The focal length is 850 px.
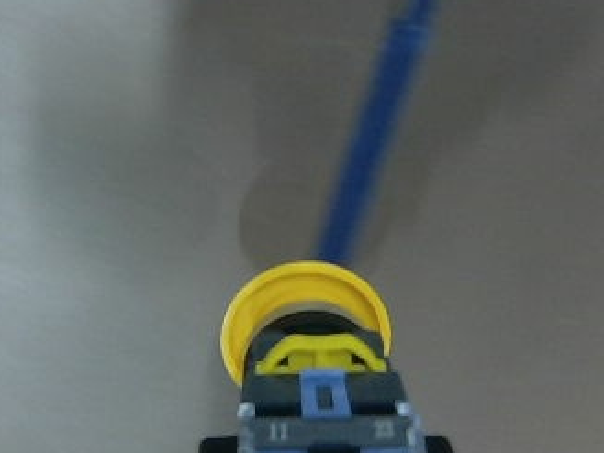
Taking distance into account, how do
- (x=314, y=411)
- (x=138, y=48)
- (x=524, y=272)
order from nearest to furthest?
1. (x=314, y=411)
2. (x=138, y=48)
3. (x=524, y=272)

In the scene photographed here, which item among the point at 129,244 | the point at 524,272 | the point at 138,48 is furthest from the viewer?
the point at 524,272

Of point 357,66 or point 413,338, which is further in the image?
point 413,338

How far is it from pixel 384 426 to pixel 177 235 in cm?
10.1

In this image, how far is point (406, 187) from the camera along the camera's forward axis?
0.765 ft

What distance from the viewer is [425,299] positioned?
253 millimetres

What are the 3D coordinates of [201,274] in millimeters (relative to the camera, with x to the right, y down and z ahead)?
(-28, 13, 233)

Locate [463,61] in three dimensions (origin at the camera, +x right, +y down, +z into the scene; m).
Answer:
(0.041, -0.043, 0.219)

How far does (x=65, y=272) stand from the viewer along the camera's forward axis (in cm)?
22.3

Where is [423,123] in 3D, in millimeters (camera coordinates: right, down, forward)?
(32, -27, 225)

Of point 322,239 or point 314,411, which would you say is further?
point 322,239

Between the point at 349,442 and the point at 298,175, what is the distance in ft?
0.326

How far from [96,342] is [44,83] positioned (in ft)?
0.250

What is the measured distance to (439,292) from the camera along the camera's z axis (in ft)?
0.829

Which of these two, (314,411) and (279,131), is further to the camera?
(279,131)

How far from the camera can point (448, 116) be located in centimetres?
22.6

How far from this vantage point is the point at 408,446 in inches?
5.44

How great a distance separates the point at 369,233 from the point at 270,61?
0.192 ft

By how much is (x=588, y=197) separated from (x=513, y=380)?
6.6 centimetres

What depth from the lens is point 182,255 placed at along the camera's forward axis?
0.750ft

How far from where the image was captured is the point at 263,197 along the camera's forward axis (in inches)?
8.86

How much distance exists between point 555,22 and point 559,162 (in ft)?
0.133

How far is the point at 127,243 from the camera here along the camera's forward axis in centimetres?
22.3
